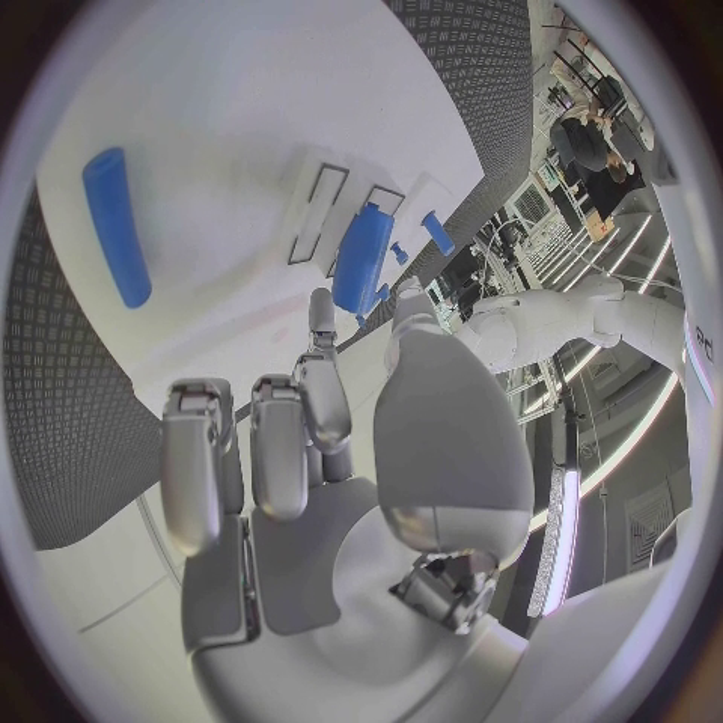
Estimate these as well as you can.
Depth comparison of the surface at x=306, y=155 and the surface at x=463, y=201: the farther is the surface at x=463, y=201.
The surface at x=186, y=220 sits 6.2cm from the camera.
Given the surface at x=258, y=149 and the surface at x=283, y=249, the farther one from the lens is the surface at x=283, y=249.
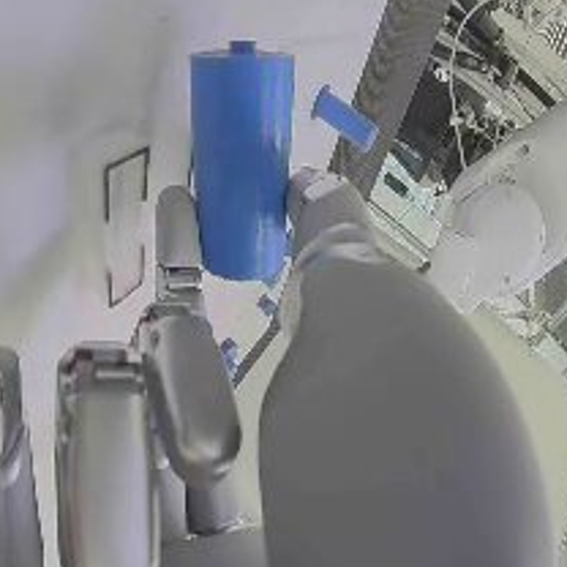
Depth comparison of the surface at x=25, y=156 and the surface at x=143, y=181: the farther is the surface at x=143, y=181.
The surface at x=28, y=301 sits 11.2cm from the camera.
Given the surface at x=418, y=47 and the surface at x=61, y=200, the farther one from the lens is the surface at x=418, y=47.
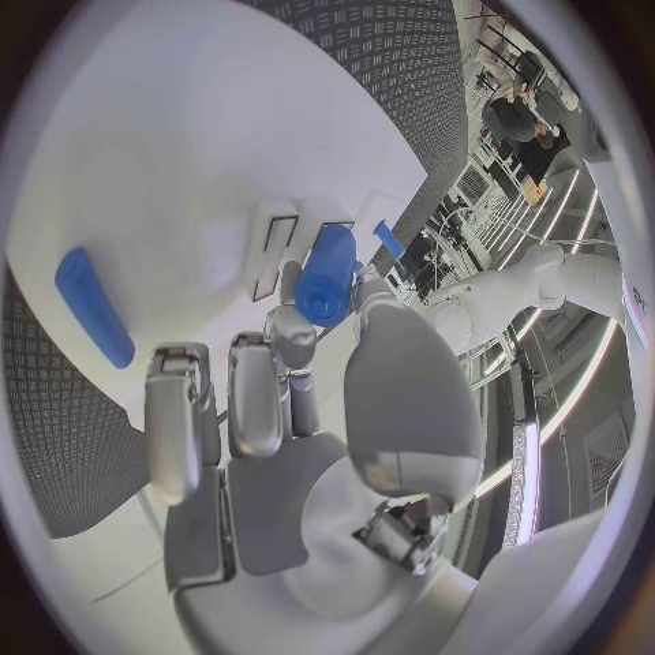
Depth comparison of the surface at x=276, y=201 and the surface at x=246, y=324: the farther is the surface at x=246, y=324.
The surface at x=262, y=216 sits 8.5cm from the camera.
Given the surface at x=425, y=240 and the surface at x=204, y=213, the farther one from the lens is the surface at x=425, y=240.
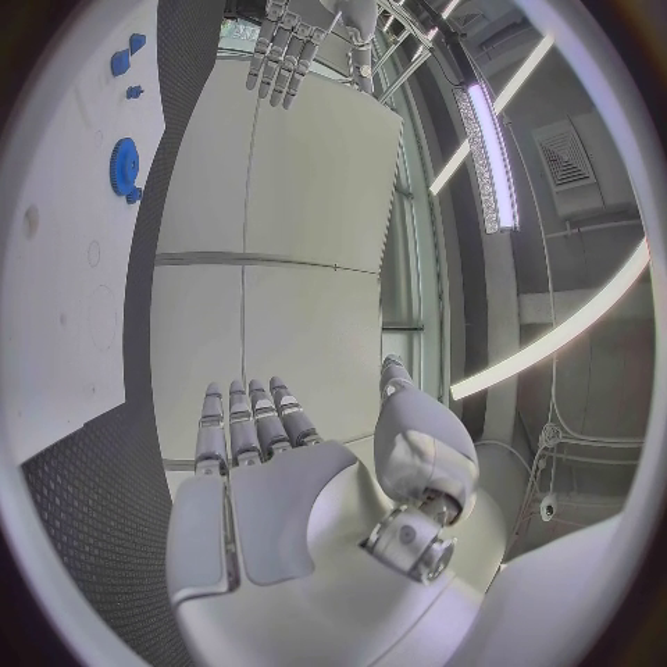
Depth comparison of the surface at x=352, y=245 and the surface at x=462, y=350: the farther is the surface at x=462, y=350.
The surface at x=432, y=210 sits 182.2cm from the camera.
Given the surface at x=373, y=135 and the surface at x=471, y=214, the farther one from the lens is the surface at x=471, y=214.
